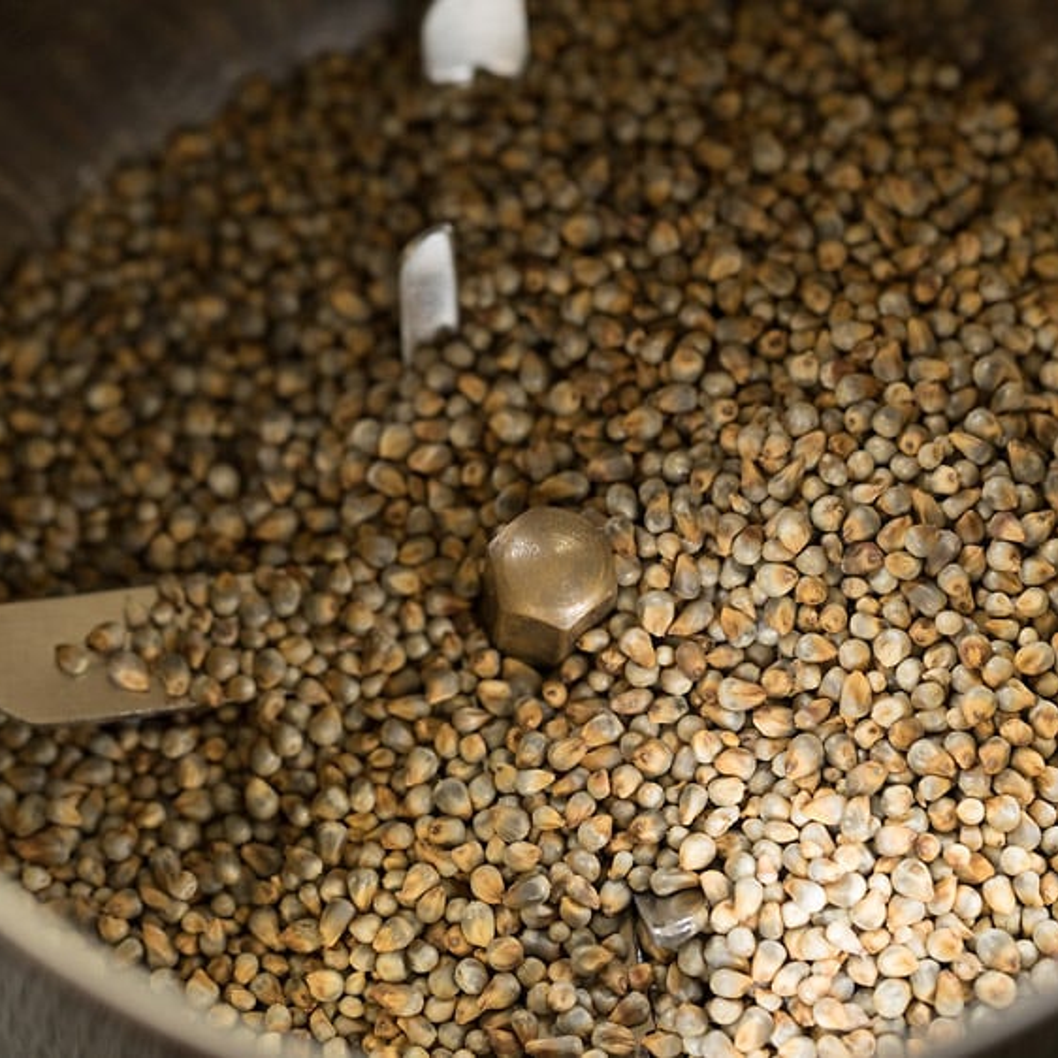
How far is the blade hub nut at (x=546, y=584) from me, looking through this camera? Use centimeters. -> 20.5 centimeters
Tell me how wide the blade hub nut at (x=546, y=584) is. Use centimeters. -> 1.0 centimeters
